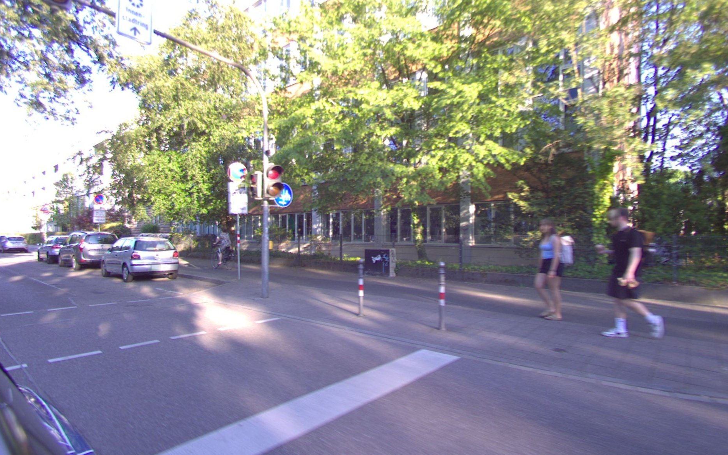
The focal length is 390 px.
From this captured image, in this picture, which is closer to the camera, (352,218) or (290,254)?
(352,218)

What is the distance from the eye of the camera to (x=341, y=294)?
11.1m

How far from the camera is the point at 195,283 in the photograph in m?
14.7

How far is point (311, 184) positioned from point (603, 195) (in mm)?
9471

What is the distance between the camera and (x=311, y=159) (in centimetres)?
1218

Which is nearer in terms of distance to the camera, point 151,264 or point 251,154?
point 151,264

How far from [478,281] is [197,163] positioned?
45.8ft

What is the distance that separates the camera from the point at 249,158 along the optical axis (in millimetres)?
19701

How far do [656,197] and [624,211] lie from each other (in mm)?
897

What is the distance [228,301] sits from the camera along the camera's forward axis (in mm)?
10391

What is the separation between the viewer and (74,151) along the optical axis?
64.5 meters

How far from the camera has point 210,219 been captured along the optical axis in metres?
24.4

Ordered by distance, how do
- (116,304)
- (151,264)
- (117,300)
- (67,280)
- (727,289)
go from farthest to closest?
1. (67,280)
2. (151,264)
3. (117,300)
4. (116,304)
5. (727,289)

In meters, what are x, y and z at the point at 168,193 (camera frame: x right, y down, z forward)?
(-9.39, -1.60, 18.57)

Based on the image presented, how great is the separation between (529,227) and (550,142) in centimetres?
272

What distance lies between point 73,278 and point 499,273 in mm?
17360

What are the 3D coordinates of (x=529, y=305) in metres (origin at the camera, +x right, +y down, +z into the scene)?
(3.88, 1.77, 9.10)

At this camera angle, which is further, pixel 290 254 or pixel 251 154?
pixel 290 254

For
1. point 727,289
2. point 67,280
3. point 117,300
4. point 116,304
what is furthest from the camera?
point 67,280

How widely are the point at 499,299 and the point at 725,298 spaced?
14.2ft

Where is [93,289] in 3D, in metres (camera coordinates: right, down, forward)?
(-9.39, 2.10, 13.40)

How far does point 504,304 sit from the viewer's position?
30.3 ft

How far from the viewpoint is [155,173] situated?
22.8 m
